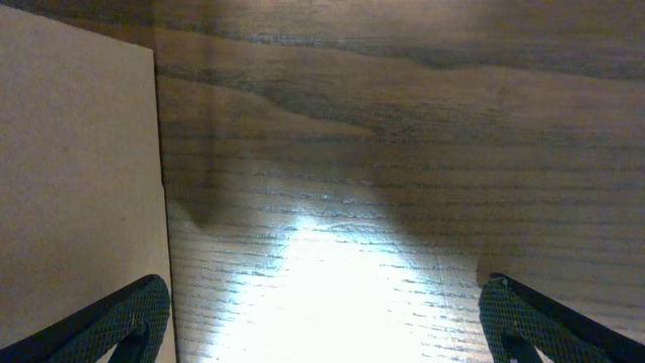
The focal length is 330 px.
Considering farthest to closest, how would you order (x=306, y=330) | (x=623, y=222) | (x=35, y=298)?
(x=306, y=330) → (x=623, y=222) → (x=35, y=298)

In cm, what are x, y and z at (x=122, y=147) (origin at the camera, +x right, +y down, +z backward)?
(-5.7, -0.9, -9.4)

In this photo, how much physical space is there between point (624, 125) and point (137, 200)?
0.460 ft

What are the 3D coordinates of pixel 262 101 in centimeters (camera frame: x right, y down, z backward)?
(-1.8, -2.5, -10.3)

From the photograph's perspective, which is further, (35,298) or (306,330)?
(306,330)

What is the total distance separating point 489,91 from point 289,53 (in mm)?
58

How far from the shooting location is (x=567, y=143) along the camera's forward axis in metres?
0.090

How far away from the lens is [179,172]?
0.112 meters

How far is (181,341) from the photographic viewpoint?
0.126 m

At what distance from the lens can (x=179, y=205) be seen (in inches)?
4.51

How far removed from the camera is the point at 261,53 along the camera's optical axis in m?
0.100

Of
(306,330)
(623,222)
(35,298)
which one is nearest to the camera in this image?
(35,298)

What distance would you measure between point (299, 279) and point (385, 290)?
29 mm

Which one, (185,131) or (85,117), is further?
(185,131)

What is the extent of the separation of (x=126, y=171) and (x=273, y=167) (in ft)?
0.142

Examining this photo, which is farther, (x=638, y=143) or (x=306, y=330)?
(x=306, y=330)

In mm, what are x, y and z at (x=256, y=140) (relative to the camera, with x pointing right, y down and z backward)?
(-20, -13, -105)

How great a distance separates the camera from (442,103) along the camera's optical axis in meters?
0.093

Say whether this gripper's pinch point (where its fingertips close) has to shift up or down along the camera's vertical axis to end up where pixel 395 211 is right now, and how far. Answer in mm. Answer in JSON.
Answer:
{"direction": "up", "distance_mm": 25}

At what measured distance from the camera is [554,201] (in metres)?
0.093

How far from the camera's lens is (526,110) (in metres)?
0.090

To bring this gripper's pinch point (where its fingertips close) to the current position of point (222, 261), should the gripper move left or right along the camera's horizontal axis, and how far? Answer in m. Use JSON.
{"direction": "left", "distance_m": 0.034}

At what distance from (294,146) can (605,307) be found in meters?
0.104

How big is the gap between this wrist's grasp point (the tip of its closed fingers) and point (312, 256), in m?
0.017

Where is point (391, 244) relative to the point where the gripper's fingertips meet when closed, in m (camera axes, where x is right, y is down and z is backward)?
(0.023, -0.014, -0.009)

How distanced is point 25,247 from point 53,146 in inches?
0.88

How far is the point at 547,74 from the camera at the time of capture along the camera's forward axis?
0.286ft
